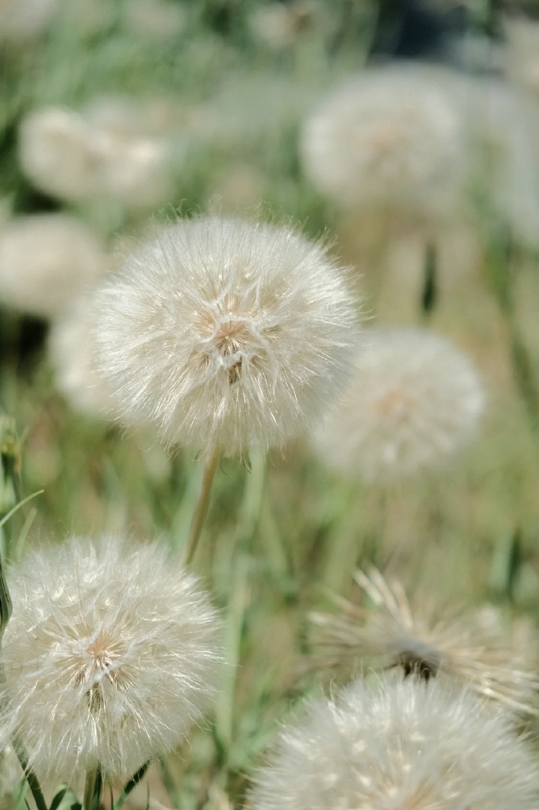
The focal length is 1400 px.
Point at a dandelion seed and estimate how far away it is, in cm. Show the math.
Pixel: (226, 334)
Edges: (98, 339), (350, 329)
Span in the image = sqrt((350 - 98)^2 + (339 - 329)^2) = 252 px
Actual span: about 7.3 cm
Distance from the camera = focal length * actual span / span in the image = 1400 * 7.3 / 252 = 40.6 cm
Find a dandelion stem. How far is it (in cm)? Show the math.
Pixel: (201, 504)
Edges: (187, 564), (215, 448)
Span in the image = sqrt((215 - 187)^2 + (564 - 448)^2) = 119 px
Actual span: about 3.5 cm
Distance from the camera = focal length * actual span / span in the image = 1400 * 3.5 / 119 = 41.2 cm
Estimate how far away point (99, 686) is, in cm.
37.5
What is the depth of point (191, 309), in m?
0.404
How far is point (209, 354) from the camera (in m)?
0.397
